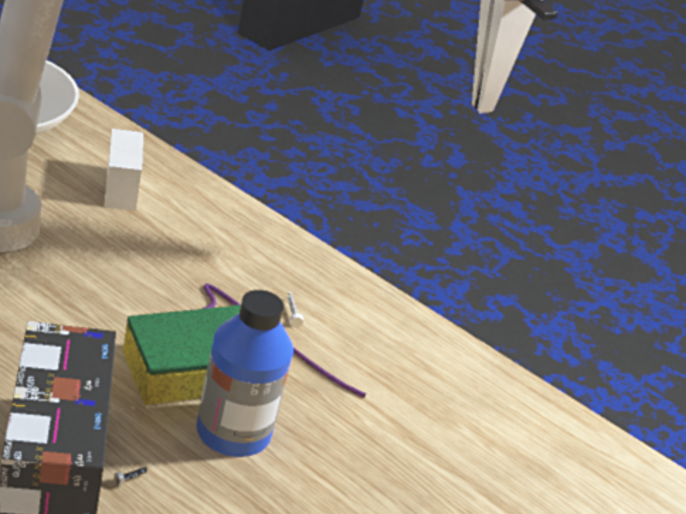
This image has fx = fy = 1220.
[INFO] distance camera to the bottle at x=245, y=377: 0.852 m
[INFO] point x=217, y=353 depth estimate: 0.858 m
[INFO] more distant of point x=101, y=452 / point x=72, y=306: Point x=72, y=306
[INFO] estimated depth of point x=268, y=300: 0.854 m
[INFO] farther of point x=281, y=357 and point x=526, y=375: Point x=526, y=375
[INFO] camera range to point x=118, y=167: 1.094 m
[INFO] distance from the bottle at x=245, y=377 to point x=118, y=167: 0.323 m
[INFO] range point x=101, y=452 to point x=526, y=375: 0.423 m
